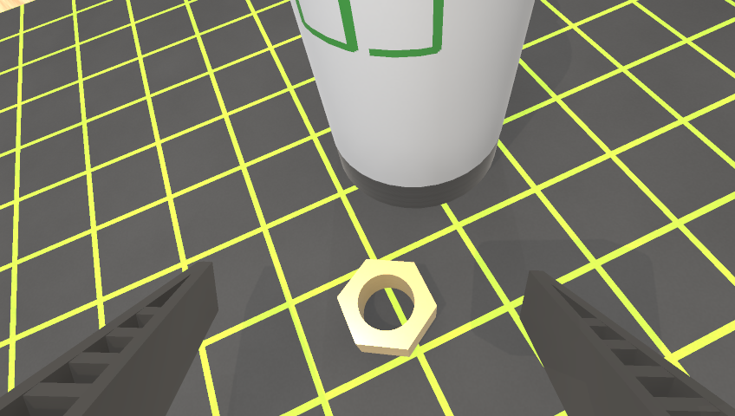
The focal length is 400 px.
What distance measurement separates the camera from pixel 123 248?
0.154 metres

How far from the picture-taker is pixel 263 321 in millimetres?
134

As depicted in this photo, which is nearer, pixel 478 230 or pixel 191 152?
pixel 478 230

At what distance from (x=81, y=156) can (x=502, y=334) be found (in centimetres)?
18.9

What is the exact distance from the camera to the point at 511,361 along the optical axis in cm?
11.8

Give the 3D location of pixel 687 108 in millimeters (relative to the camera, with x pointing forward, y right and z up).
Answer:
(153, 122, 38)

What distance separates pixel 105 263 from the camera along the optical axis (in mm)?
152

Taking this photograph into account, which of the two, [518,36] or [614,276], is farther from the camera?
[614,276]

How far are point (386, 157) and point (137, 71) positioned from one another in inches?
6.20

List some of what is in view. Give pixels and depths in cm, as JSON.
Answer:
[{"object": "nut", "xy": [375, 282], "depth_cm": 12.6}]

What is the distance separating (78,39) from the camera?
0.224m

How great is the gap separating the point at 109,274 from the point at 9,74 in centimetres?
15.2

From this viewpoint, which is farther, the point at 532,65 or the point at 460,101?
the point at 532,65

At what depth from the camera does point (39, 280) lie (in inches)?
5.98

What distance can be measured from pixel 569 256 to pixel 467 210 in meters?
0.036

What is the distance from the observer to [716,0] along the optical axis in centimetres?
17.8

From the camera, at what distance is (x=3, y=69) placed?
219 millimetres

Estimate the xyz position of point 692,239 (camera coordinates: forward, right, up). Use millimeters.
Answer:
(129, 105, -10)
